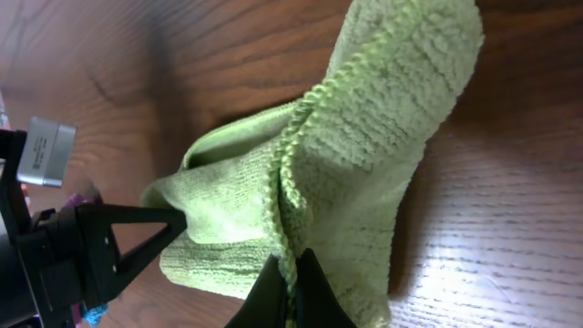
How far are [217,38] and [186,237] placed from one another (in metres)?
0.159

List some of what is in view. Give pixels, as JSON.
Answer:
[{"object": "green cloth", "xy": [365, 156]}]

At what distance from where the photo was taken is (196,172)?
201mm

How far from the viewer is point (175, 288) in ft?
1.000

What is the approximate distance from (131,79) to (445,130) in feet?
0.898

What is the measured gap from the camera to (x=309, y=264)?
3.12 inches

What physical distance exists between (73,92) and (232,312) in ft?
1.135

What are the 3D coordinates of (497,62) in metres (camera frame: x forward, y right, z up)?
(0.108, 0.077, 0.037)

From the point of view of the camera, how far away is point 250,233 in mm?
190

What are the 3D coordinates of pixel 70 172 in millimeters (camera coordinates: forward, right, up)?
(455, -339, -15)

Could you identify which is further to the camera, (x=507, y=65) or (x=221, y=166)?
(x=221, y=166)

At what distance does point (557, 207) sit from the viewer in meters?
0.105

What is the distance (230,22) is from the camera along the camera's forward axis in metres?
0.187

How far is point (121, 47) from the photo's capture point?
0.280m

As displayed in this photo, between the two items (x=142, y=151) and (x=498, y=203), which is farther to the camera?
(x=142, y=151)

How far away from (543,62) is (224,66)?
0.165m

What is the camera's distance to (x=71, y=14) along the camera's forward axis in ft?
1.109
